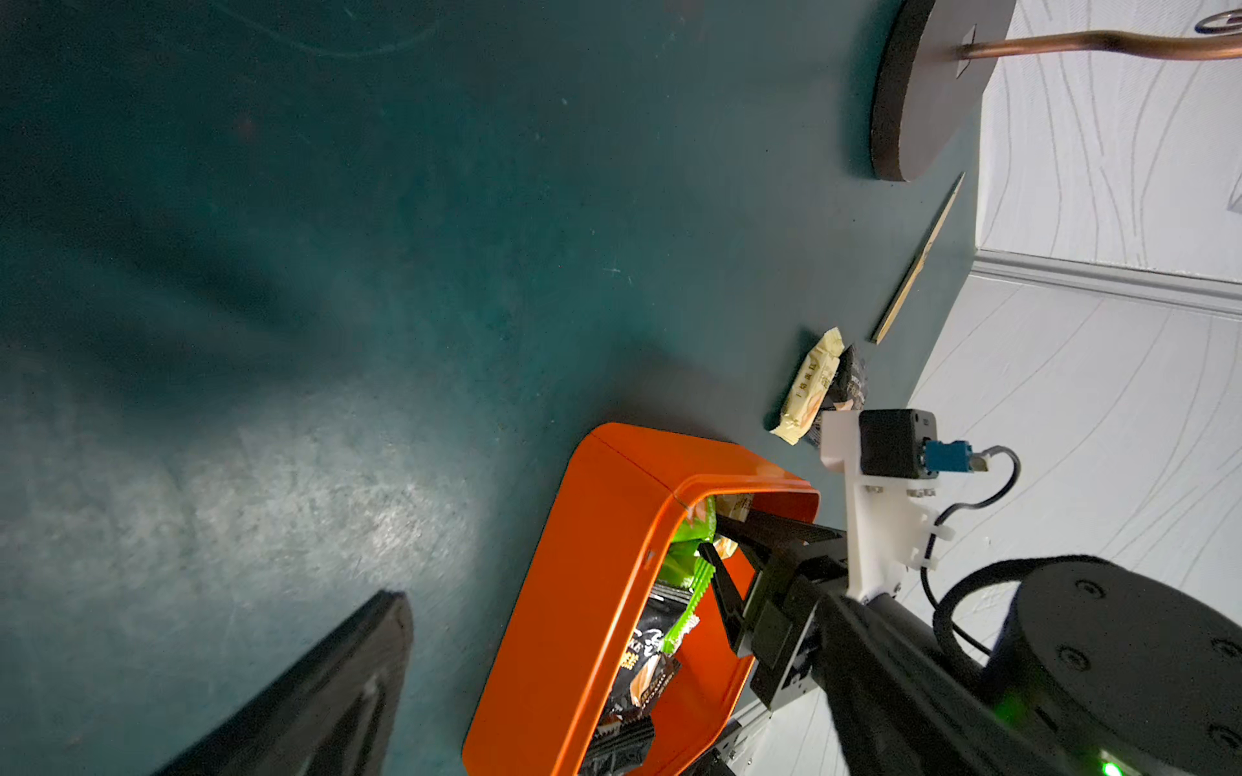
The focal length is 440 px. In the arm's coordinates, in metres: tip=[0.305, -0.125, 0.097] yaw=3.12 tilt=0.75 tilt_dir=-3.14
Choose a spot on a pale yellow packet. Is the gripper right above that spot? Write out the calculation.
Pale yellow packet: pixel (807, 391)
Spot straight below the gripper: (448, 450)
Offset right in the picture ≈ 0.263 m
Offset up in the picture ≈ -0.067 m (as if seen from straight overhead; perspective puts the point's pixel above the landing spot)
Picture right, in the arm's axes = (cos(yaw), sin(yaw)) = (cos(3.12), sin(3.12)) = (-1.000, 0.022)
Picture up, in the arm's axes = (-sin(yaw), cos(yaw)) = (-0.022, -1.000)
Move = offset right × picture right + offset up × picture up = 0.263 × (-1.000, 0.022) + (-0.067) × (-0.022, -1.000) = (-0.262, 0.073) m
Target = tip + move = (0.305, -0.125) + (-0.262, 0.073) = (0.043, -0.052) m
Distance to move = √((-0.262)² + 0.073²) = 0.272 m
Lined up (within 0.02 m)? 0.272 ≥ 0.02, so no
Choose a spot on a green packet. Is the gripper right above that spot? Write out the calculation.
Green packet: pixel (684, 557)
Spot straight below the gripper: (448, 450)
Offset right in the picture ≈ 0.110 m
Offset up in the picture ≈ -0.112 m
Picture right, in the arm's axes = (cos(yaw), sin(yaw)) = (cos(3.12), sin(3.12)) = (-1.000, 0.022)
Picture up, in the arm's axes = (-sin(yaw), cos(yaw)) = (-0.022, -1.000)
Move = offset right × picture right + offset up × picture up = 0.110 × (-1.000, 0.022) + (-0.112) × (-0.022, -1.000) = (-0.108, 0.114) m
Target = tip + move = (0.305, -0.125) + (-0.108, 0.114) = (0.197, -0.011) m
Distance to move = √((-0.108)² + 0.114²) = 0.157 m
Lined up (within 0.02 m)? 0.157 ≥ 0.02, so no
